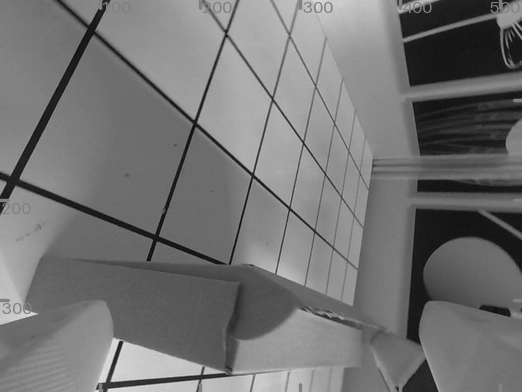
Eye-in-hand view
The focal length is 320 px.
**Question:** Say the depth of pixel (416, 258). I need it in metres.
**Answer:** 0.73 m

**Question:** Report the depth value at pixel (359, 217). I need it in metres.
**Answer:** 0.74 m

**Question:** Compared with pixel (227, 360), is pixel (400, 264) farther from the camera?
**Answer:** yes

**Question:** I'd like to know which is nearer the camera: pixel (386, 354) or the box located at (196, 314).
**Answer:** the box located at (196, 314)

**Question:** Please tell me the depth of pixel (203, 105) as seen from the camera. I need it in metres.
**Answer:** 0.28 m

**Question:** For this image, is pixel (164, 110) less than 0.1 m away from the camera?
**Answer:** no

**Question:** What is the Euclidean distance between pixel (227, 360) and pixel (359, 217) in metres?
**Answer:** 0.68 m

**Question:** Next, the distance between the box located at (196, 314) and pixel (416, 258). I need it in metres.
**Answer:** 0.73 m

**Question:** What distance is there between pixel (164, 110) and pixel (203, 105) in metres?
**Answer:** 0.04 m

